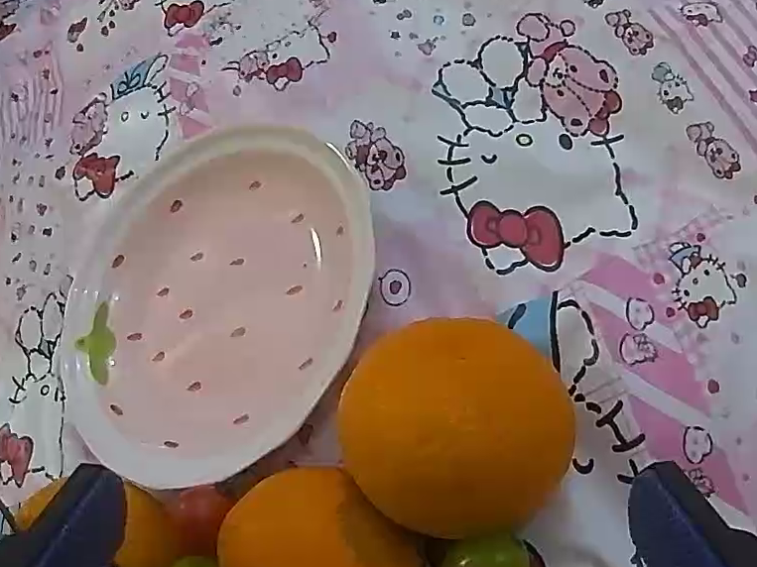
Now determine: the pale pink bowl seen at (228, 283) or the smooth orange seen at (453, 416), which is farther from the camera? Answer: pale pink bowl
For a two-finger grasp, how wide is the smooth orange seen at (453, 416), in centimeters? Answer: 7.8
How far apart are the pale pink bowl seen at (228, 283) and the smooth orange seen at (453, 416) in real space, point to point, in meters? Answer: 0.182
